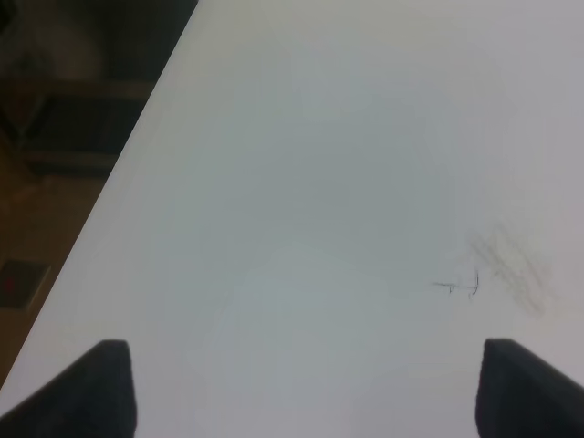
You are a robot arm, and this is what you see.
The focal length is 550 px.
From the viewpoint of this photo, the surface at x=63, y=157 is 165 cm away.
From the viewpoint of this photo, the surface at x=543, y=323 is 37 cm away.
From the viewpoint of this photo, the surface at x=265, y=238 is 43 cm away.
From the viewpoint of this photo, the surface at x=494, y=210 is 43 cm away.
